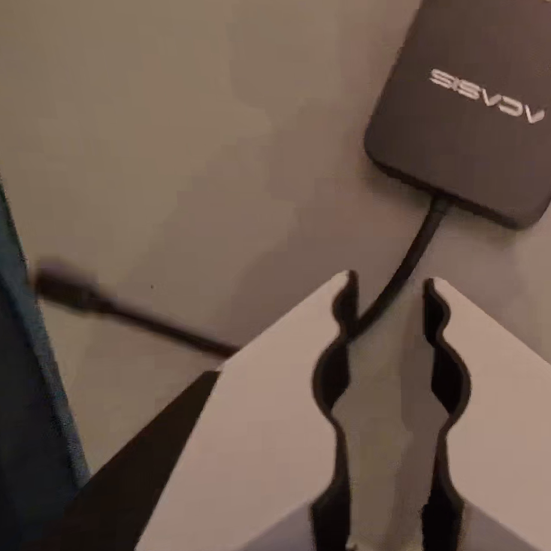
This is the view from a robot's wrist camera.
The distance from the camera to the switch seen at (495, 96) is 142 mm.
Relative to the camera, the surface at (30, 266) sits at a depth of 223 mm.
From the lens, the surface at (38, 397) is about 254 mm away.
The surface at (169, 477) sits 76 mm from the camera.
